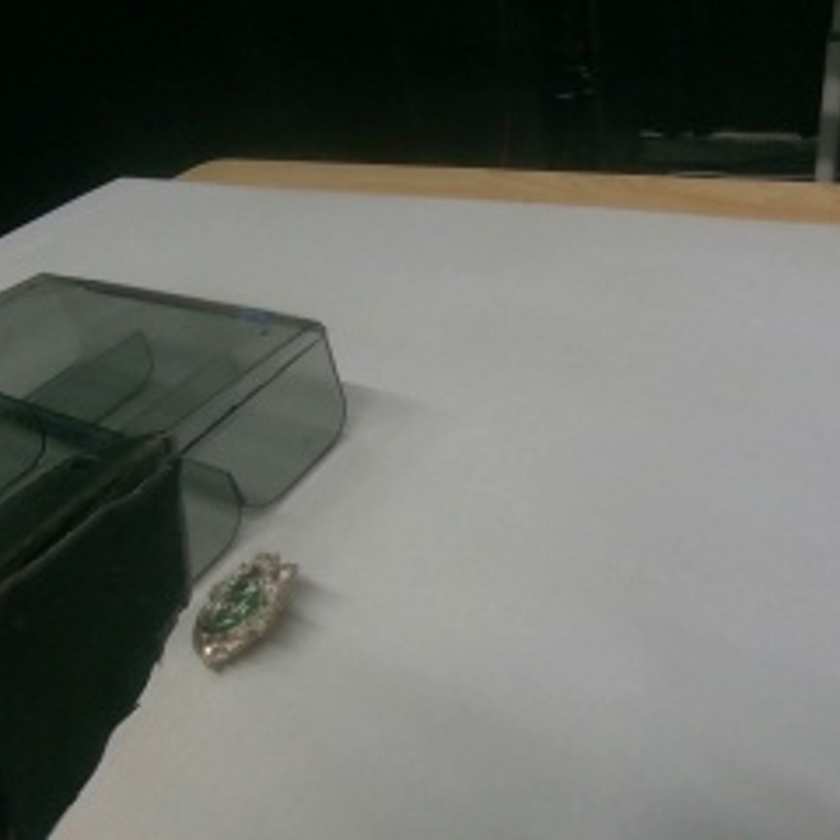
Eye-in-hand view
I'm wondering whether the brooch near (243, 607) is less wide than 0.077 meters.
yes

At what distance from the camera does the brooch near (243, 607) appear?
22.9 centimeters

